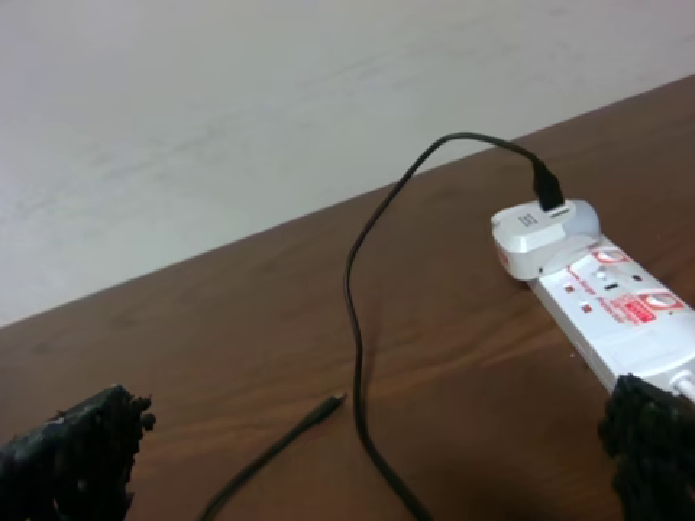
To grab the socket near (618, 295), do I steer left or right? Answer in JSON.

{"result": "right"}

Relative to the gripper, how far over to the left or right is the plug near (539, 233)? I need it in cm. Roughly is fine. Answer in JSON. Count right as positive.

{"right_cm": 13}

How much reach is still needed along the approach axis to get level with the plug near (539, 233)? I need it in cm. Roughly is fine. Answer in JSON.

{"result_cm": 24}

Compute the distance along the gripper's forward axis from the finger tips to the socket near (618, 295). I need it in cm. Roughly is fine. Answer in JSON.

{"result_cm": 18}

